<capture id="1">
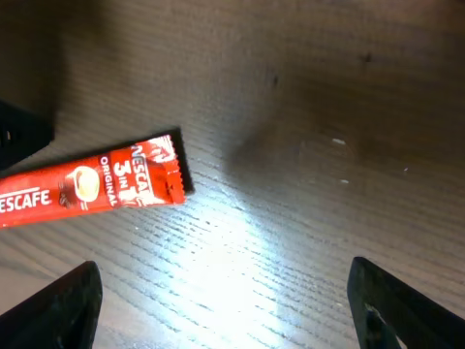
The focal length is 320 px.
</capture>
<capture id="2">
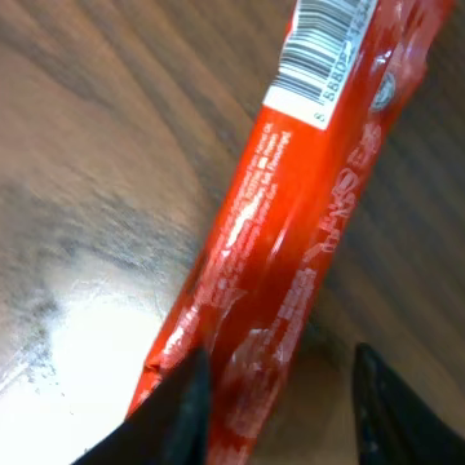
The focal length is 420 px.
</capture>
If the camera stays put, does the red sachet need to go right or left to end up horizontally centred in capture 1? right
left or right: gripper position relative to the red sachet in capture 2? left
